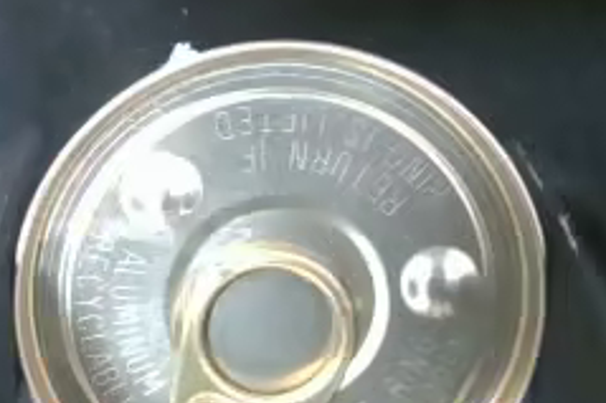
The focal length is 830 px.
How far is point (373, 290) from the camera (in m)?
0.109
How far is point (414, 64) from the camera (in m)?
0.128
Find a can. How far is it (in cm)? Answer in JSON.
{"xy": [282, 297], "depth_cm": 10.8}
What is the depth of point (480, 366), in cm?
11.0
